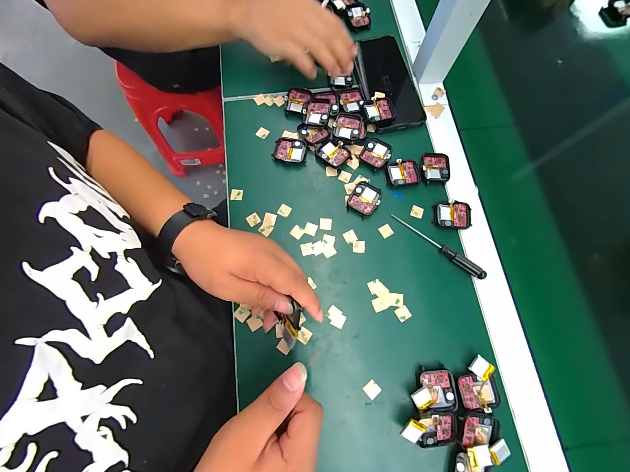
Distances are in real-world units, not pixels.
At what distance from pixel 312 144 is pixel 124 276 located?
271 millimetres

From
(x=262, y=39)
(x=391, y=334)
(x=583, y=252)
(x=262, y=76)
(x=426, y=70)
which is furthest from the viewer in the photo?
(x=583, y=252)

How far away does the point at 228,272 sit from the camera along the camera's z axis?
0.237 metres

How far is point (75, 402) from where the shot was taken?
177 millimetres

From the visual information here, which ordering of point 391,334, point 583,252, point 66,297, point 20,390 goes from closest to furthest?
point 20,390
point 66,297
point 391,334
point 583,252

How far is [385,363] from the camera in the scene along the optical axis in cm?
30.3

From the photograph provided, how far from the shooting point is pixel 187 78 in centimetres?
67.6

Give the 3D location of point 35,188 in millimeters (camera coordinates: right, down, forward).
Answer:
(-187, -32, 177)

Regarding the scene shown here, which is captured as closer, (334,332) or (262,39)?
(334,332)

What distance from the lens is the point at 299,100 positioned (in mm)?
393

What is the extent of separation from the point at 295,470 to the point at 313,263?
19.9 cm

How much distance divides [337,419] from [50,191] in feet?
1.081

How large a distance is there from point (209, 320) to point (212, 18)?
0.387 metres

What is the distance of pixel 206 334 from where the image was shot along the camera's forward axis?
0.287m

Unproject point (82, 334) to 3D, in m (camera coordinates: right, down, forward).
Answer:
(-0.162, 0.069, 0.184)

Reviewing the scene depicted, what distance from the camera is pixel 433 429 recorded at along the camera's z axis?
0.276 m

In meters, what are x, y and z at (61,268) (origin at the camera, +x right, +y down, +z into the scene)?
(-0.170, 0.022, 0.177)

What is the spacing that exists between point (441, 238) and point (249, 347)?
27.2 cm

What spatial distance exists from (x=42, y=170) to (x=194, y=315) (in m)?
0.173

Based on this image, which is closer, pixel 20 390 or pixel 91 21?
pixel 20 390

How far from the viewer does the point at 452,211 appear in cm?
34.7

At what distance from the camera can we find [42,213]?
0.175 meters

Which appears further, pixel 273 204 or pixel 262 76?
pixel 262 76
